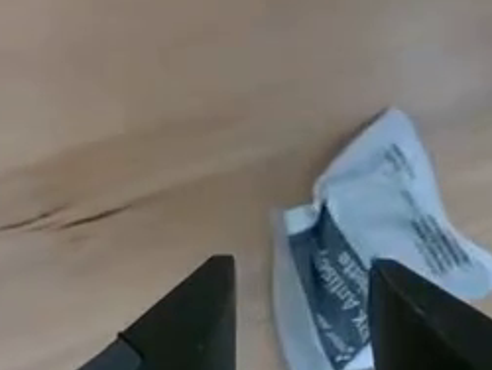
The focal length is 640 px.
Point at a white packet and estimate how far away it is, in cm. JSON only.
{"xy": [374, 217], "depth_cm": 13.9}
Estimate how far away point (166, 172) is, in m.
0.129
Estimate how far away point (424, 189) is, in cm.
14.0
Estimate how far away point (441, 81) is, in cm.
13.8
